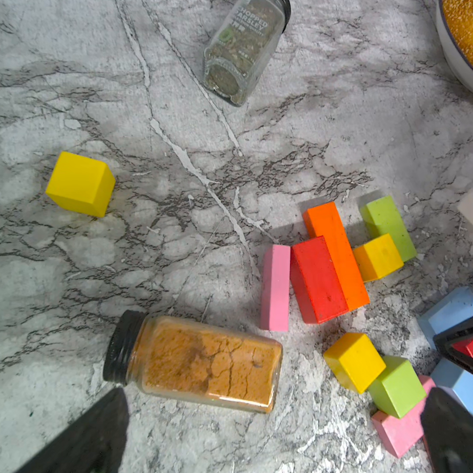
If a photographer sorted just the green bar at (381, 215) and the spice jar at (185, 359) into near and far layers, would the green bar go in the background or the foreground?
the background
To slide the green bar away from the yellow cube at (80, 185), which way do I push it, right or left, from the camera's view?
right
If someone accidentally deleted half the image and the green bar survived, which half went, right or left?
left
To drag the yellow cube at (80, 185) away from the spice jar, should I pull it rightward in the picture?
no
